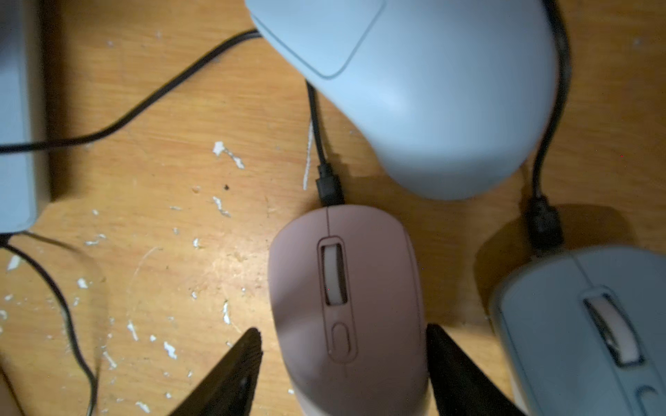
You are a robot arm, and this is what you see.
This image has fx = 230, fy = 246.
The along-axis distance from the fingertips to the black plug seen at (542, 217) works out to 14 millimetres.
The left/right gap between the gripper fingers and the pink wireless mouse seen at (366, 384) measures 9 millimetres to the right.
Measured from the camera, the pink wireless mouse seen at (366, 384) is 71 millimetres away.
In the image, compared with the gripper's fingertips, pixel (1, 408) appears lower.
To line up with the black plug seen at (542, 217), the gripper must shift right.
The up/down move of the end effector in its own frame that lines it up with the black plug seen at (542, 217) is 46 millimetres up.
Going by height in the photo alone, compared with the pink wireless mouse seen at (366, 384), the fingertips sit higher.
